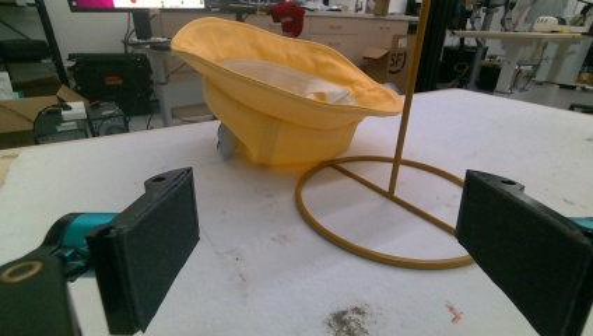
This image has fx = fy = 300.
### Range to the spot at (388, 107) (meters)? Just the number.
0.309

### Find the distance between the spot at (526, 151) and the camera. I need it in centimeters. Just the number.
36.2

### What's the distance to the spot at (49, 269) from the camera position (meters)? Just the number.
0.056

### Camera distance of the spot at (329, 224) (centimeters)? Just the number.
22.1

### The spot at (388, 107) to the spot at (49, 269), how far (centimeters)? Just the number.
30.0

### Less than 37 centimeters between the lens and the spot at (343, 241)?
yes

